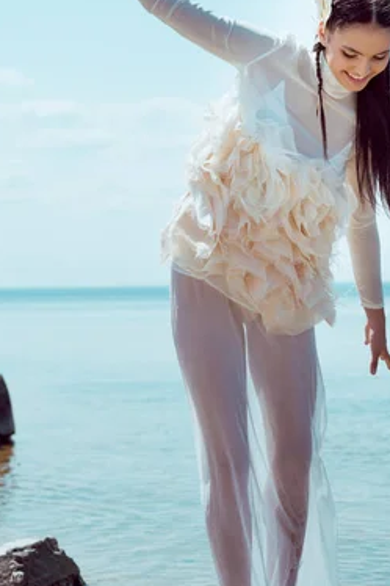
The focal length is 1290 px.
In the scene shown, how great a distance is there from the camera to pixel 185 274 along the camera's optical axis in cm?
373

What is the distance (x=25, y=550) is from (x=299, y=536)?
104 inches

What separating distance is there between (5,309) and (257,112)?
207 ft

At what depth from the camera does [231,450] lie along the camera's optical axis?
3.76 metres

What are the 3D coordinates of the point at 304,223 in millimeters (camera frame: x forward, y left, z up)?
(3683, -313, 199)

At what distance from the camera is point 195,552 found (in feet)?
23.4

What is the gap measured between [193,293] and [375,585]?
10.6 ft

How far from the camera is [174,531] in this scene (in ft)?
25.2

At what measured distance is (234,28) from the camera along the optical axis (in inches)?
143

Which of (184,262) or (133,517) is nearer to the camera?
(184,262)

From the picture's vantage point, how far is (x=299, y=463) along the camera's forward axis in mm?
3818

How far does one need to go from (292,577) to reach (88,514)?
181 inches

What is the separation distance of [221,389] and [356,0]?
45.9 inches

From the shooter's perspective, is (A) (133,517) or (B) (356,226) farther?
(A) (133,517)

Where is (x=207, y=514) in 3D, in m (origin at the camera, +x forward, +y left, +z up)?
(3.83, -0.04, -0.65)

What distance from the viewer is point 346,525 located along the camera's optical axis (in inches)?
310

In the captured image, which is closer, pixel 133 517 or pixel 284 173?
pixel 284 173

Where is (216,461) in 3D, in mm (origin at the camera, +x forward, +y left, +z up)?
(3781, -64, -490)

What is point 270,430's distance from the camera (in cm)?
382

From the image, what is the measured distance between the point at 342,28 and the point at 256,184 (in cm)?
50

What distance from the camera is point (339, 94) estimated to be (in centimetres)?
375
